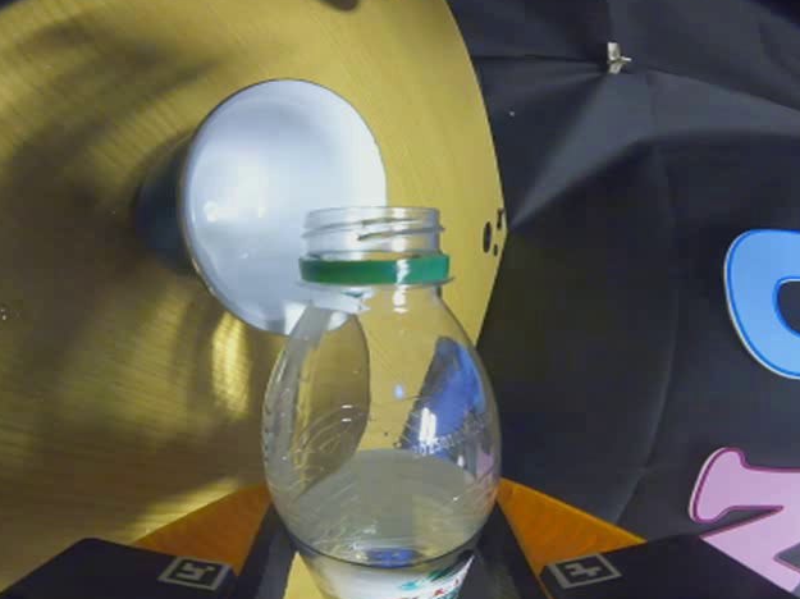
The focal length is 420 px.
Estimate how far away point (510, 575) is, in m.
0.087
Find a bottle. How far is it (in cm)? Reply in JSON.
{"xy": [378, 407], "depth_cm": 9.3}
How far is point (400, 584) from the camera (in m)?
0.104
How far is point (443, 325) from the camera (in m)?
0.097
